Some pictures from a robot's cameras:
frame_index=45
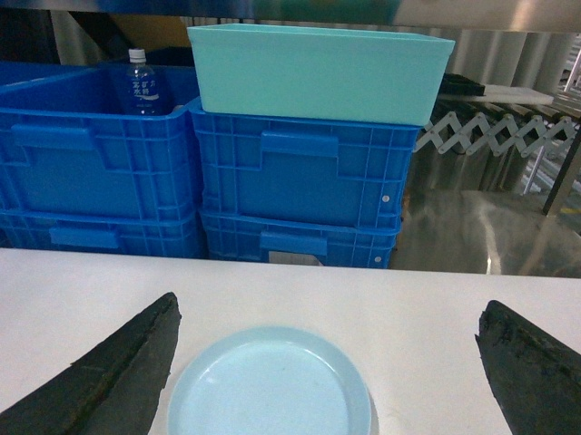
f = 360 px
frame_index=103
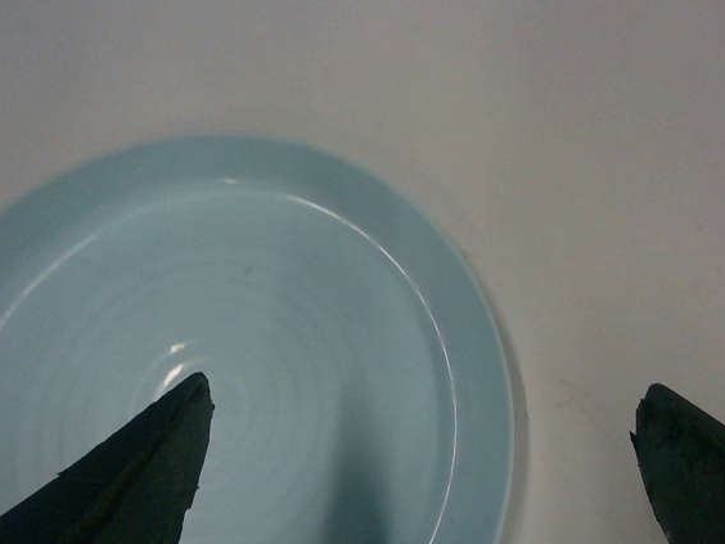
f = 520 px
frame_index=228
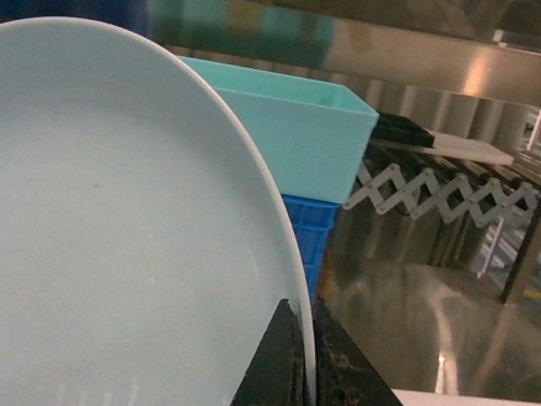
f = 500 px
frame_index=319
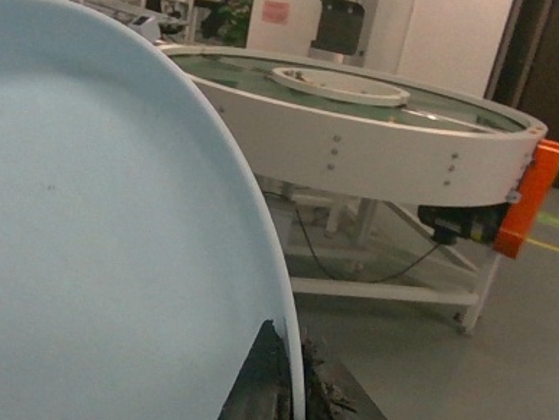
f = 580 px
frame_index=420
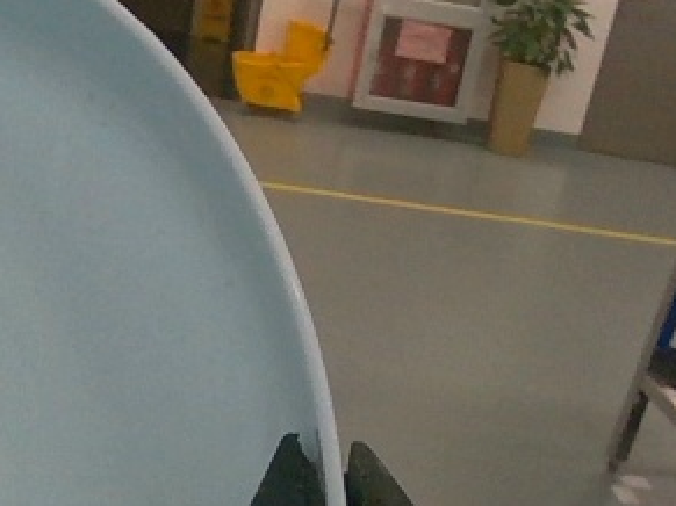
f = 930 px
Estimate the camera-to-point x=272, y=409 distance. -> Roughly 10.0 centimeters.
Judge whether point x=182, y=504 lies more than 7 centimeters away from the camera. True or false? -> true
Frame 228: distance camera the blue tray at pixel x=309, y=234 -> I'd say 57.3 centimeters.
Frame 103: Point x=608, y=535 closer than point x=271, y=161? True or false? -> true
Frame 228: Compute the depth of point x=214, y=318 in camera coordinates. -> About 10.8 centimeters.
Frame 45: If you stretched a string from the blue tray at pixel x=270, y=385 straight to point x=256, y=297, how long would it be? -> Best guess: 13.8 centimeters.
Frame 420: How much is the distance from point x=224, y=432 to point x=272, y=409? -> They're about 0.7 centimeters apart.
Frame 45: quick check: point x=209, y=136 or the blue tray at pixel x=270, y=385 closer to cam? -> The blue tray at pixel x=270, y=385 is in front.
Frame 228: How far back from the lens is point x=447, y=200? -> Roughly 164.2 centimeters from the viewpoint.
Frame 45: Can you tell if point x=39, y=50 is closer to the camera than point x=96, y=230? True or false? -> false
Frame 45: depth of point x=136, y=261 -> Estimated at 54.2 centimeters.
